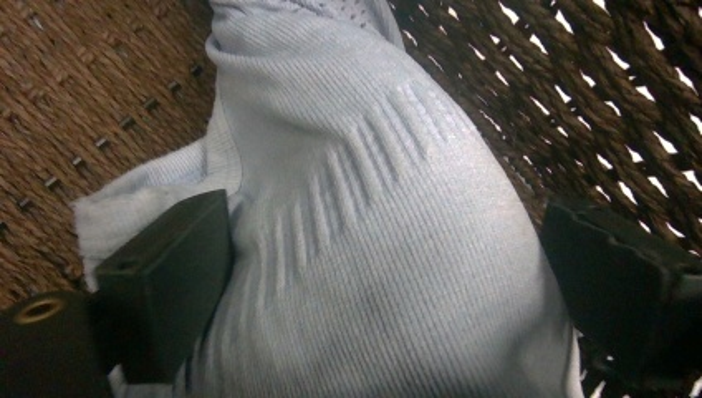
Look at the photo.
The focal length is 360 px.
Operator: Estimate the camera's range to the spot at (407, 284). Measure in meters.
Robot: 0.072 m
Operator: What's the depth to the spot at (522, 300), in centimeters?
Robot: 7.6 cm
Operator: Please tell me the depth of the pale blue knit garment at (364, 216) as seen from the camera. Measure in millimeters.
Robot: 76 mm
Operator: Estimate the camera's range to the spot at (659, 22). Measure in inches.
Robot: 3.0 in
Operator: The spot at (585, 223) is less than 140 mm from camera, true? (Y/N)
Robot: Y
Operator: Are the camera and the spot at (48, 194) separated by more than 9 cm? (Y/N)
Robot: Y
